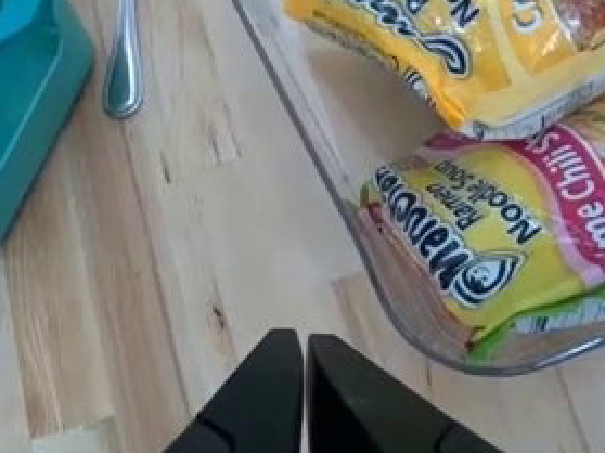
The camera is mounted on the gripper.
<question>Give the depth of the spot at pixel (x=519, y=191) relative to the camera.
Options: 359 mm | 224 mm | 576 mm | 924 mm</question>
<answer>224 mm</answer>
<question>Give the depth of the spot at pixel (x=181, y=102) relative to the camera.
Options: 346 mm | 182 mm</question>
<answer>346 mm</answer>
<question>Give the depth of the spot at pixel (x=137, y=63) relative to the camera.
Options: 358 mm | 607 mm</question>
<answer>358 mm</answer>
<question>Give the depth of the spot at pixel (x=243, y=408) relative to the camera.
Options: 49 mm | 75 mm</question>
<answer>75 mm</answer>
<question>Give the depth of the spot at pixel (x=447, y=332) relative to the camera.
Options: 137 mm | 199 mm</question>
<answer>199 mm</answer>
<question>Give the depth of the spot at pixel (x=439, y=337) relative to the camera.
Options: 202 mm | 56 mm | 30 mm | 106 mm</question>
<answer>202 mm</answer>
